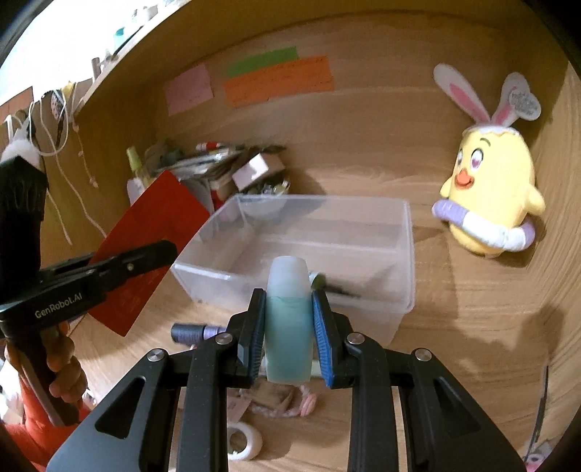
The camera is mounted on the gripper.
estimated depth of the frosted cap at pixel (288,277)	4.8 inches
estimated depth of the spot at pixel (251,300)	4.2 inches
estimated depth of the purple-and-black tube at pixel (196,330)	8.6 inches
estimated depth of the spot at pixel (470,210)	7.8 inches
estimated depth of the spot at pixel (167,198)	5.9 inches
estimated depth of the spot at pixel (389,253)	11.3 inches
